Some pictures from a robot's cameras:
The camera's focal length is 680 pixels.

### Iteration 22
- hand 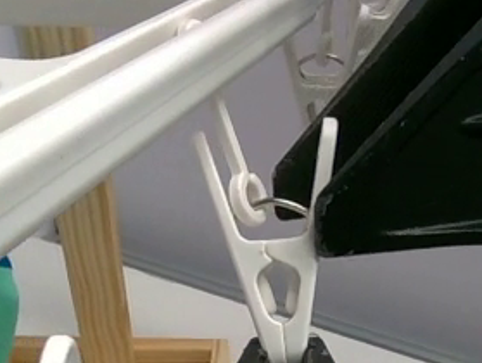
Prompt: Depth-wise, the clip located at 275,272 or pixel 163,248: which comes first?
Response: clip located at 275,272

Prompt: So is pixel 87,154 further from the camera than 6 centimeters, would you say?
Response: yes

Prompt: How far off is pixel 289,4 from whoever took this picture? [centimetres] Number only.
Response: 17.3

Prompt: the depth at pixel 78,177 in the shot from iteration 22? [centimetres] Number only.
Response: 11.4

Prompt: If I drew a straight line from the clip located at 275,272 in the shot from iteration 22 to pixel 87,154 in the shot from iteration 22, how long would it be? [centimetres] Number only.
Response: 5.1


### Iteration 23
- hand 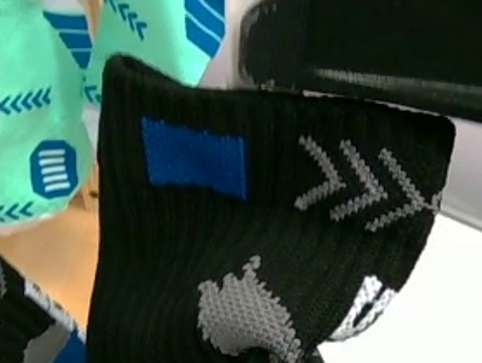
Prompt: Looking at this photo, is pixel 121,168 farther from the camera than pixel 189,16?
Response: no

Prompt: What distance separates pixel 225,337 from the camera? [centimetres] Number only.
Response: 14.0

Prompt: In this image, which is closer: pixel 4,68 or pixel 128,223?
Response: pixel 128,223

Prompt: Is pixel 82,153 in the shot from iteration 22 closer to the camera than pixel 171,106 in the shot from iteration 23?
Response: yes

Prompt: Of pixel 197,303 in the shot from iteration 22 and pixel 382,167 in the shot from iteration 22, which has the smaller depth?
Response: pixel 382,167 in the shot from iteration 22

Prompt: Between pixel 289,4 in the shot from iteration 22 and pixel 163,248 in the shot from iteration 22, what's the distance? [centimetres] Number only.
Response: 77.0

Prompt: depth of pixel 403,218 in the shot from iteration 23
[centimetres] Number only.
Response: 13.3

